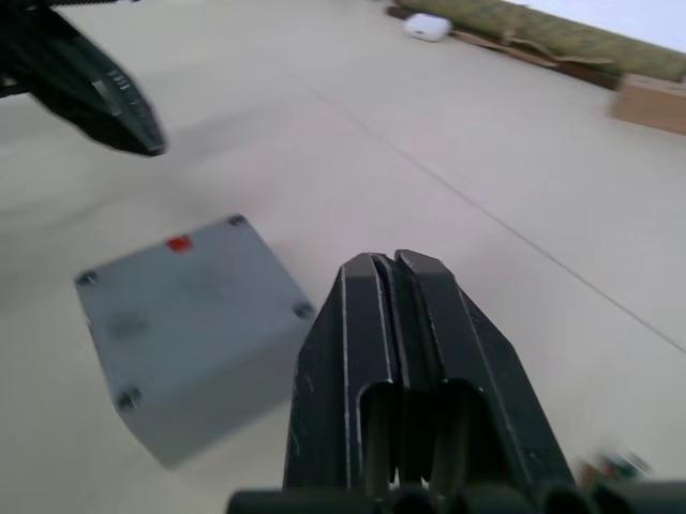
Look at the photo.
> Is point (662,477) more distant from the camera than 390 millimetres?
No.
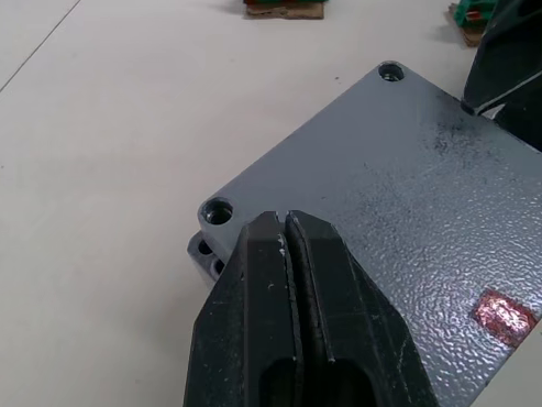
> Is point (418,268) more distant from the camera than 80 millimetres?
Yes.
